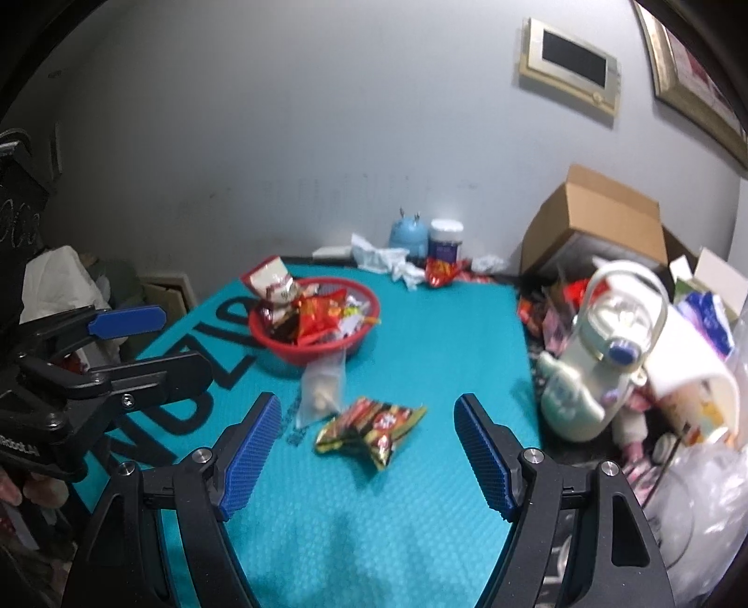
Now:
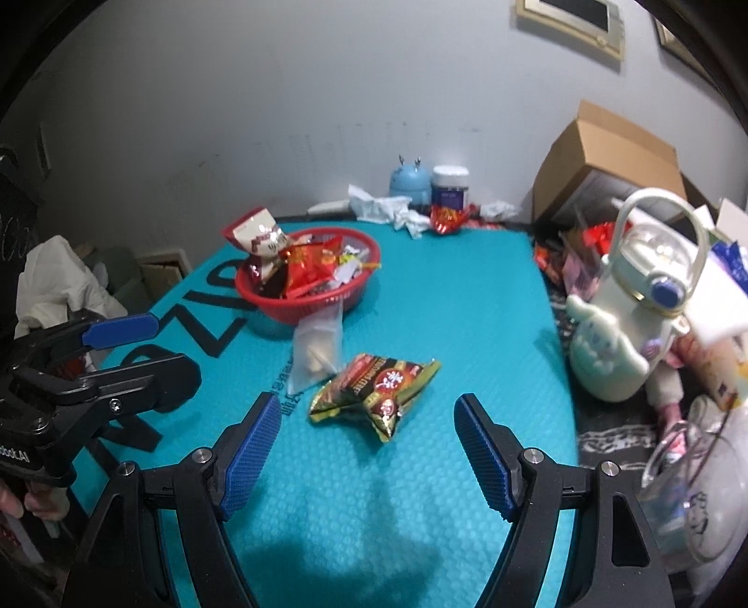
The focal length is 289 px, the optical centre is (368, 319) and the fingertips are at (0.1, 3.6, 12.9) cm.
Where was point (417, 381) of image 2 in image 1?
[407, 422]
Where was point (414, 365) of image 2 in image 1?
[405, 409]
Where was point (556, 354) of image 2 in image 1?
[529, 402]
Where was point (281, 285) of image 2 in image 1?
[290, 330]
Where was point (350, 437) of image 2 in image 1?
[349, 465]
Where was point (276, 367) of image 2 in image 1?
[285, 403]
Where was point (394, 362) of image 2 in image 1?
[389, 406]
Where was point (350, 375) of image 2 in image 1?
[353, 415]
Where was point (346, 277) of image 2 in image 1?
[349, 329]
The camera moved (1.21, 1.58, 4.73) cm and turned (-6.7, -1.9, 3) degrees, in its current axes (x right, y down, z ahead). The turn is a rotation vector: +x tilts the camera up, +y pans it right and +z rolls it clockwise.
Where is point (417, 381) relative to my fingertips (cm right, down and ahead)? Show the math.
Same point in image 1: (407, 422)
Lens distortion: small
Corrected for the turn = (407, 422) rotated by (6.7, 1.9, -3) degrees = (420, 383)
Disparity in x = 420 - 417 = 3 px, too small to triangulate
Estimated depth ≈ 20.5 cm
Right of the camera = (x - centre x) × depth / focal length = (417 - 368) × 20.5 / 289 = 3.5 cm
Down from the camera = (y - centre y) × depth / focal length = (381 - 319) × 20.5 / 289 = 4.4 cm
Offset = (right, down, depth) - fingertips = (3.5, 4.4, 20.5) - (0.1, 3.6, 12.9) = (3.4, 0.8, 7.6) cm
Is that point where the fingertips would close? no
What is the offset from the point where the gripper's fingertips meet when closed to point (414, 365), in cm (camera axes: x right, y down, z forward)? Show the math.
Same point in image 1: (405, 409)
Lens distortion: small
Corrected for the turn = (405, 409) rotated by (6.7, 1.9, -3) degrees = (417, 371)
Disparity in y = 371 - 365 = 6 px, too small to triangulate
Estimated depth ≈ 21.5 cm
Right of the camera = (x - centre x) × depth / focal length = (414 - 368) × 21.5 / 289 = 3.4 cm
Down from the camera = (y - centre y) × depth / focal length = (365 - 319) × 21.5 / 289 = 3.4 cm
Offset = (right, down, depth) - fingertips = (3.4, 3.4, 21.5) - (0.1, 3.6, 12.9) = (3.3, -0.2, 8.6) cm
Is that point where the fingertips would close? no
